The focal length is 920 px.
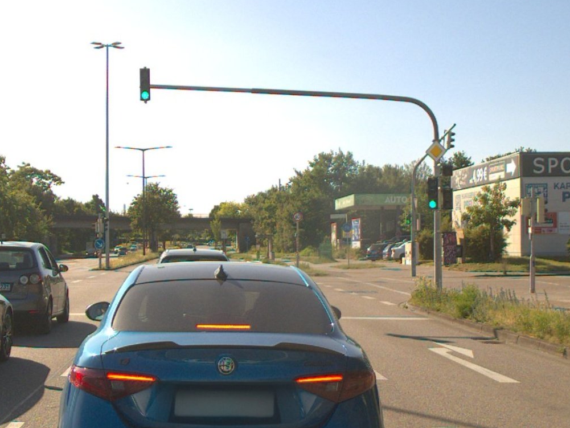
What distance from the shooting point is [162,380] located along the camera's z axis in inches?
179

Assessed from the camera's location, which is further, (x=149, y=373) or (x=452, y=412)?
(x=452, y=412)

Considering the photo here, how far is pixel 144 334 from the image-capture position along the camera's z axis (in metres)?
4.80

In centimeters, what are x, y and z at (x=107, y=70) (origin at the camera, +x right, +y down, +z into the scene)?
(-1182, -908, 6105)

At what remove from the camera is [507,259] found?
55213 millimetres

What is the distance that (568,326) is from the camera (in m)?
14.9

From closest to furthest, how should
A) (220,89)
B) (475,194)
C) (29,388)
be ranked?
(29,388) < (220,89) < (475,194)

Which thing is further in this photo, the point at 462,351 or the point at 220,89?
the point at 220,89

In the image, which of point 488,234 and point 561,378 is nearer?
point 561,378

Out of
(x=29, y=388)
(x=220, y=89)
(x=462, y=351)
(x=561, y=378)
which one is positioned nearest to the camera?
(x=29, y=388)

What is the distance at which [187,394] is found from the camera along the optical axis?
4358 millimetres

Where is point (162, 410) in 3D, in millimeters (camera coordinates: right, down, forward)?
(-615, 934, 4543)

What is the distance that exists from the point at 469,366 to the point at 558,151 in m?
46.9

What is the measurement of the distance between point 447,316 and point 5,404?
13.7 metres

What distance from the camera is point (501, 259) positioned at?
5544 cm

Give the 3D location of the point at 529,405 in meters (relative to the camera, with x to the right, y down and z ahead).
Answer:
(2.48, 1.85, 9.45)

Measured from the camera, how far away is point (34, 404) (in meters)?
8.76

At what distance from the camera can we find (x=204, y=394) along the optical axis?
454 centimetres

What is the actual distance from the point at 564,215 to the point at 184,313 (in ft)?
180

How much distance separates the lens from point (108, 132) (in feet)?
200

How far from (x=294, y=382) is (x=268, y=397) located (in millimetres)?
158

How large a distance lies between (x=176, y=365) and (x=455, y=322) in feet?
53.3

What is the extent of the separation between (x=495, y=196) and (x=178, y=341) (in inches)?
2021
